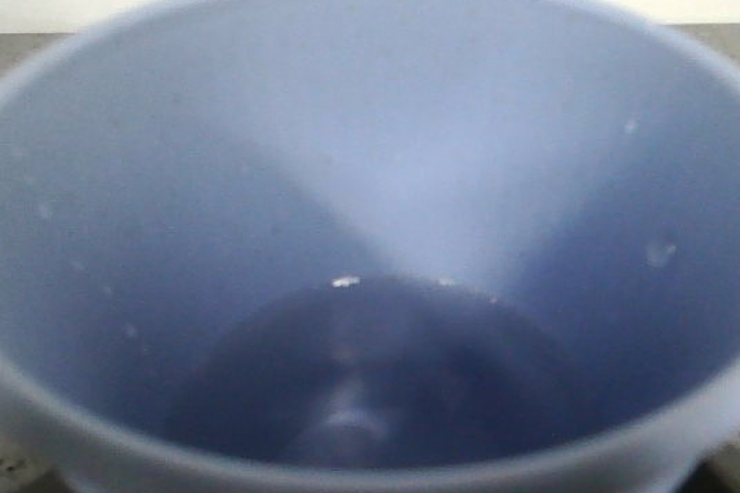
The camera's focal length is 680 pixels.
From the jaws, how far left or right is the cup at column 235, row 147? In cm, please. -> left 2.6 centimeters
